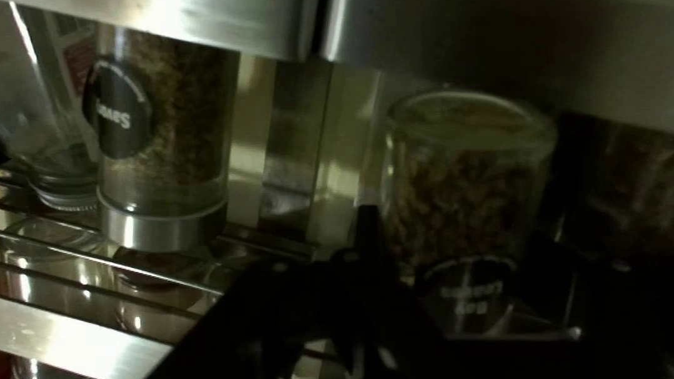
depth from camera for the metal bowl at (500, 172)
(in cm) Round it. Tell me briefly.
No metal bowl in view, so I can't say.

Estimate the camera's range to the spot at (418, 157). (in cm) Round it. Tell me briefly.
I'd say 12 centimetres.

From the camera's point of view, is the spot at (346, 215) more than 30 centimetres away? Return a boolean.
false

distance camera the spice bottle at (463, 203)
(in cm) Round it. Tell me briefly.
I'd say 12 centimetres.

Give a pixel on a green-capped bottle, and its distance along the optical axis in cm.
No green-capped bottle in view, so I can't say.

